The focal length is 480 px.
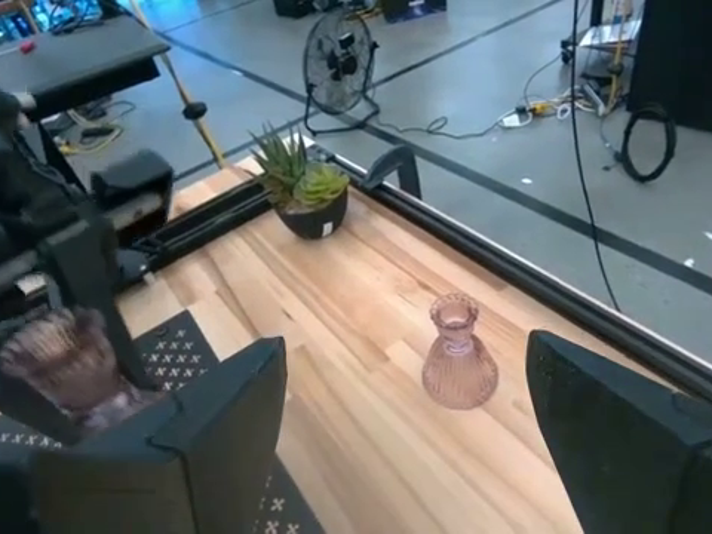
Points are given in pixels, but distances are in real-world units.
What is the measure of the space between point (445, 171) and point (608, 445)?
7.589ft

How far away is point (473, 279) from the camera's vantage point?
53.7 cm

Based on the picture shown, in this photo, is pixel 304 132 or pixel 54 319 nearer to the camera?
pixel 54 319

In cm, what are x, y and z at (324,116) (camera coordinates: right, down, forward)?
(-20.0, -95.2, 304.4)

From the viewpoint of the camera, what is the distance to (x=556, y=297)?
18.77 inches

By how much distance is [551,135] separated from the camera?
7.747 feet

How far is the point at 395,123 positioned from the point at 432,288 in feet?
7.89

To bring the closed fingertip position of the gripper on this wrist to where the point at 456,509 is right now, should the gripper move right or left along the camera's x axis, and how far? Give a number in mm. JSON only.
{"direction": "right", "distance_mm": 64}

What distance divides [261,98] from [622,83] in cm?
232.3

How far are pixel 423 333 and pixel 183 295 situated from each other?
1.026ft

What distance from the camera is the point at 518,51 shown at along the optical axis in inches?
127.12

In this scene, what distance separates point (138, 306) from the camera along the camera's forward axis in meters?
0.61

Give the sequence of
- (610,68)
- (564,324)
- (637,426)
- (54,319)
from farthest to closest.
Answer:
(610,68) → (564,324) → (54,319) → (637,426)

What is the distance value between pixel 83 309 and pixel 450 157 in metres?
2.33

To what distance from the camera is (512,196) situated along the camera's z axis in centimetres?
204.9

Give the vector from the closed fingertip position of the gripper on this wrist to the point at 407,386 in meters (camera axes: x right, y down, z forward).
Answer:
(0.036, 0.093, 0.342)

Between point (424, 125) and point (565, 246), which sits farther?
point (424, 125)

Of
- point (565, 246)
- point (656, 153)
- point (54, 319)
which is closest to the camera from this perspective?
point (54, 319)

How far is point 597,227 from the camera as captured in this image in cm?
180.7

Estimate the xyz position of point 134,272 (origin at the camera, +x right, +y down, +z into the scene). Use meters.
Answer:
(-0.291, 0.007, 0.636)

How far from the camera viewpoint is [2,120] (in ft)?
0.56

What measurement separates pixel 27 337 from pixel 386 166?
0.55m

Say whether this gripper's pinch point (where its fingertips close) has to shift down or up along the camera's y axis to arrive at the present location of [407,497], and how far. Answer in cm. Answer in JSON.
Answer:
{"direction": "down", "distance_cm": 16.3}

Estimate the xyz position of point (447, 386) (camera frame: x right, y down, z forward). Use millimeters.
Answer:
(81, 106, 423)

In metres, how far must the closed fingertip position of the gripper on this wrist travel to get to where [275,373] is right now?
0.03

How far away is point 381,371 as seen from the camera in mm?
470

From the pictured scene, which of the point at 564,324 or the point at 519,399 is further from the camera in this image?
the point at 564,324
